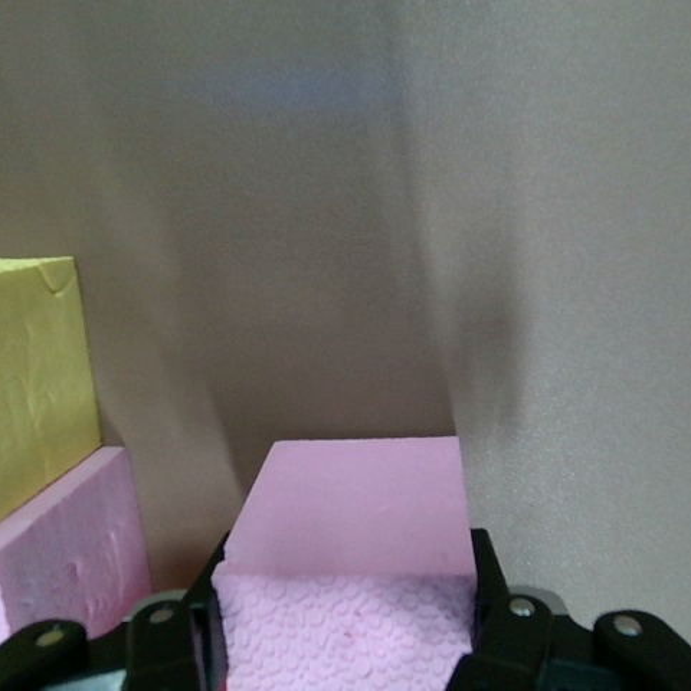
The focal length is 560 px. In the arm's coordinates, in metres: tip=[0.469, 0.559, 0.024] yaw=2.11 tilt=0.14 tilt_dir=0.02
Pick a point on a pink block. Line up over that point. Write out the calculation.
Pink block: pixel (356, 553)
Where the gripper would land: (356, 550)
Error right in the picture ≈ 0.004 m
Error up in the picture ≈ 0.023 m
Picture right, in the arm's axes = (cos(yaw), sin(yaw)) = (cos(2.11), sin(2.11)) = (-0.513, 0.858)
Picture up, in the arm's axes = (-sin(yaw), cos(yaw)) = (-0.858, -0.513)
Move = error right × picture right + error up × picture up = 0.004 × (-0.513, 0.858) + 0.023 × (-0.858, -0.513) = (-0.022, -0.008) m
Target = tip + move = (0.469, 0.559) + (-0.022, -0.008) = (0.447, 0.551) m
Length of the move = √((-0.022)² + (-0.008)²) = 0.023 m
Lined up to begin with (within 0.02 m)? 0.023 ≥ 0.02, so no
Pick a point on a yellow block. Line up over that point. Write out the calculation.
Yellow block: pixel (2, 387)
Where the gripper would land: (356, 550)
Error right in the picture ≈ -0.090 m
Error up in the picture ≈ 0.054 m
Picture right, in the arm's axes = (cos(yaw), sin(yaw)) = (cos(2.11), sin(2.11)) = (-0.513, 0.858)
Picture up, in the arm's axes = (-sin(yaw), cos(yaw)) = (-0.858, -0.513)
Move = error right × picture right + error up × picture up = -0.090 × (-0.513, 0.858) + 0.054 × (-0.858, -0.513) = (0.000, -0.105) m
Target = tip + move = (0.469, 0.559) + (0.000, -0.105) = (0.469, 0.454) m
Length of the move = √(0.000² + (-0.105)²) = 0.105 m
Lined up to begin with (within 0.02 m)? 0.105 ≥ 0.02, so no
